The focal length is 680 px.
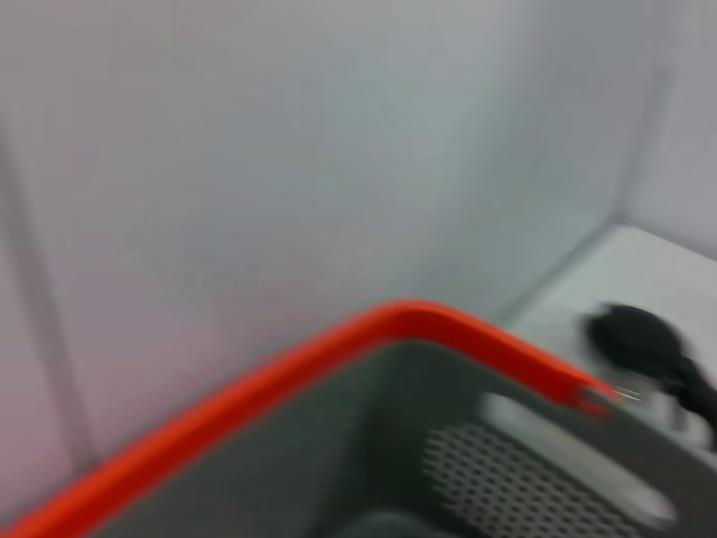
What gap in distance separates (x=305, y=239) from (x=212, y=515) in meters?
0.161

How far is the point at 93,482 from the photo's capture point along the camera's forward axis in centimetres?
29.7

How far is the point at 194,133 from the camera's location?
30.0 centimetres

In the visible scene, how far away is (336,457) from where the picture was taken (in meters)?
0.453

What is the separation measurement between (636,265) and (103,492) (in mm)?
709

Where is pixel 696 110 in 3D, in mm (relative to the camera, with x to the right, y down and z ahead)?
(409, -194, 819)

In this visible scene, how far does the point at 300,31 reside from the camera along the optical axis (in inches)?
12.71

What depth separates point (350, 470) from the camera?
473 millimetres

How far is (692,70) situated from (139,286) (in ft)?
2.410

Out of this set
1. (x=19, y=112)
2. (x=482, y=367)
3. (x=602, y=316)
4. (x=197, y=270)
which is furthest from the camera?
(x=602, y=316)

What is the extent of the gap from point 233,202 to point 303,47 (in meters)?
0.081

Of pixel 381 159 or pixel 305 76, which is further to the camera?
pixel 381 159

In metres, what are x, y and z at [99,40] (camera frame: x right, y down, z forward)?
(-0.091, -0.084, 0.249)

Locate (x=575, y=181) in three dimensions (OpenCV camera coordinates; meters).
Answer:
(0.234, -0.097, 0.719)

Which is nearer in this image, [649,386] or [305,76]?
[305,76]

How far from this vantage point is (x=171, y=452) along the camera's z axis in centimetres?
32.4

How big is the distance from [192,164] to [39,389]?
117 millimetres

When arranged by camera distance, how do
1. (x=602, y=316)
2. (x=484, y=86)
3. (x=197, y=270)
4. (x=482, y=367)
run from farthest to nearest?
(x=602, y=316)
(x=484, y=86)
(x=482, y=367)
(x=197, y=270)

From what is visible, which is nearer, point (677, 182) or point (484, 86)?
point (484, 86)

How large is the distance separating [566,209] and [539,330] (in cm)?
13.5

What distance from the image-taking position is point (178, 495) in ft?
1.131

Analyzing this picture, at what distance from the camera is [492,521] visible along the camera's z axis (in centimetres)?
46.6

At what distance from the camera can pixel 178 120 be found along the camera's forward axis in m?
0.290
